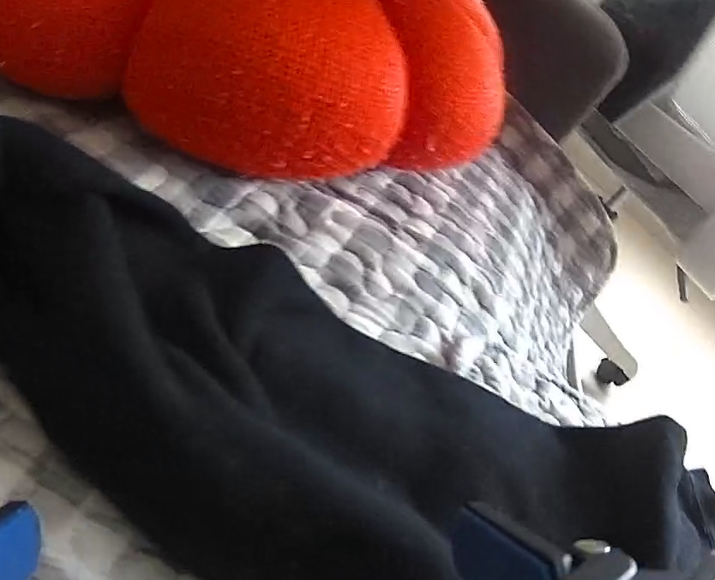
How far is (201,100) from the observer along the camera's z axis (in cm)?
24.3

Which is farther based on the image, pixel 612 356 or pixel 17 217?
pixel 612 356

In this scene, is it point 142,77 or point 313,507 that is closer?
point 313,507

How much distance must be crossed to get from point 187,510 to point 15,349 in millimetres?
68

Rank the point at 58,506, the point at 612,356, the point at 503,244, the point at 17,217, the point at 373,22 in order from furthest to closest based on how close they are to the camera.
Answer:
the point at 612,356 → the point at 503,244 → the point at 373,22 → the point at 17,217 → the point at 58,506

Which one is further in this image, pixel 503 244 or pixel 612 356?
pixel 612 356

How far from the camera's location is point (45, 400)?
16.0cm

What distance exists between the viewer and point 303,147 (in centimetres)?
26.3

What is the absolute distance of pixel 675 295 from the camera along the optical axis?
5.969ft

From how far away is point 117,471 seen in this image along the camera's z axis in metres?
0.157

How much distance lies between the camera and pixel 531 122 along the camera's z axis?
53.0 centimetres

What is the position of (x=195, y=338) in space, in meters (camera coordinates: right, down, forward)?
(-0.048, 0.014, 0.186)

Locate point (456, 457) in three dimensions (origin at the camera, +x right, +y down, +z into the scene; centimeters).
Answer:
(3.4, 5.5, 20.8)

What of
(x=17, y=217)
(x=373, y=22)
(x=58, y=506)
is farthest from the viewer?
(x=373, y=22)

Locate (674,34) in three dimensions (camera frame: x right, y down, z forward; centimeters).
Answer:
(36.8, -29.2, 62.4)

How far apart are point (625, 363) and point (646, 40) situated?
0.672m

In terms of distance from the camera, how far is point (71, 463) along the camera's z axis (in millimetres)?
159

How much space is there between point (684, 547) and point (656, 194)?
0.534 meters

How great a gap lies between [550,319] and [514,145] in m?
0.153

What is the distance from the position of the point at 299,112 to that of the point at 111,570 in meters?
0.185

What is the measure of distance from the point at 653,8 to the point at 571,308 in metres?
0.390

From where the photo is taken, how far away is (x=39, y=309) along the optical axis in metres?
0.165

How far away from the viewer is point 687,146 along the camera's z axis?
0.645 meters
